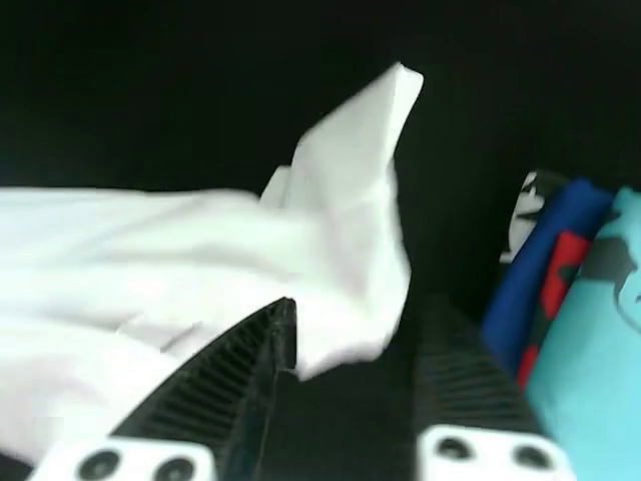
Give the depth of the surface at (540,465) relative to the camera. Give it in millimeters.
about 73 millimeters
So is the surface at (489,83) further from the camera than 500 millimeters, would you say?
no
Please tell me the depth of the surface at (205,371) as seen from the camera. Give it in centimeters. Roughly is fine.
about 10 centimeters
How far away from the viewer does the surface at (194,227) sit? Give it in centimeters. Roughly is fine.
about 22 centimeters
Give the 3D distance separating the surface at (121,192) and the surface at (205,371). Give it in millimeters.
about 159 millimeters
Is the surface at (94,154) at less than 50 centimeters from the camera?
yes
